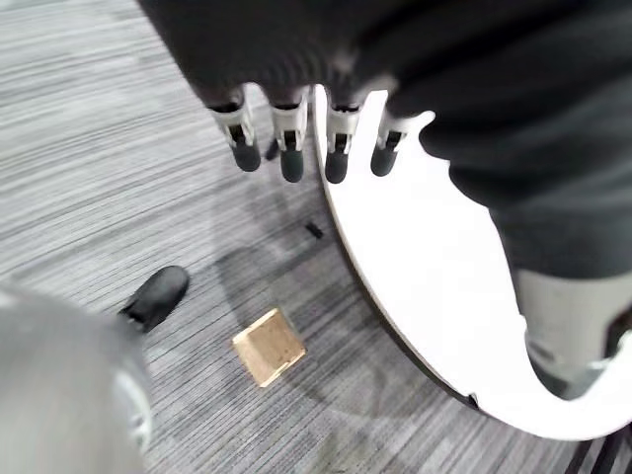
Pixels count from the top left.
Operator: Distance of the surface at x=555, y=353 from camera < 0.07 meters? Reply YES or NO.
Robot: NO.
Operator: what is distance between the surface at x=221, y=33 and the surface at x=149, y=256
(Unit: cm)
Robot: 57.3 centimeters.
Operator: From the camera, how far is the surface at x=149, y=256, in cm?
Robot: 54.8 centimeters.
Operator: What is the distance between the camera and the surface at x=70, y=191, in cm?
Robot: 52.7 centimeters.
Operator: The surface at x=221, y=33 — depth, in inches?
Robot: 2.5 inches.
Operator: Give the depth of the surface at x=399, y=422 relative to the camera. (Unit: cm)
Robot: 64.1 centimeters.
